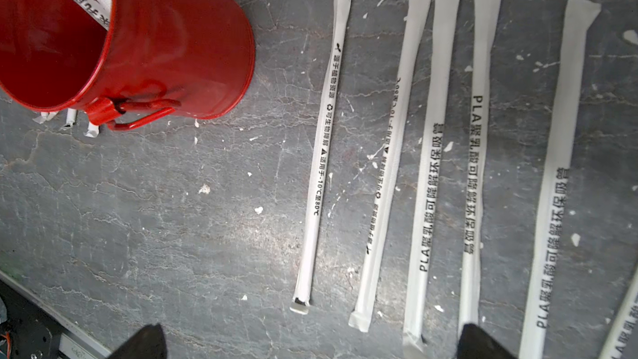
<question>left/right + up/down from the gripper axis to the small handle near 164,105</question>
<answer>Left by 0.083 m, then up by 0.041 m</answer>
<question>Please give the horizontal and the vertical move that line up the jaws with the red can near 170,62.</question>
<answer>Left by 0.076 m, then up by 0.062 m</answer>
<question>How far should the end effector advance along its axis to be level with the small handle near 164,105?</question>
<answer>~0.098 m</answer>
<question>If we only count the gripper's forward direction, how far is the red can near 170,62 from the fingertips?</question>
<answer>~0.099 m</answer>
